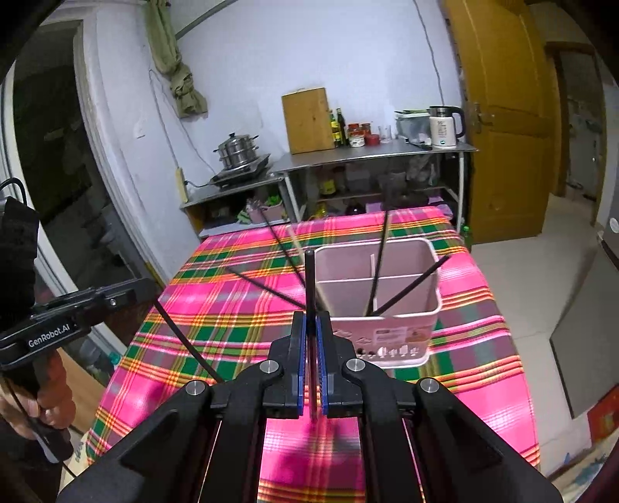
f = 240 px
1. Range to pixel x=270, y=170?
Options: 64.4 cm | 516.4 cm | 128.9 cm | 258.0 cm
128.9 cm
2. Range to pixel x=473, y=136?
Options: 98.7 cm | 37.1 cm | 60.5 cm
98.7 cm
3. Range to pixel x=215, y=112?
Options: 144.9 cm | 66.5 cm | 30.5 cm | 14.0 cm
144.9 cm
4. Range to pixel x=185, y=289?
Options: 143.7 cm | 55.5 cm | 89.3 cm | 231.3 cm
55.5 cm
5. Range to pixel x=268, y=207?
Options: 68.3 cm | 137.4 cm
137.4 cm
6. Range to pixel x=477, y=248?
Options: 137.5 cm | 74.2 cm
137.5 cm
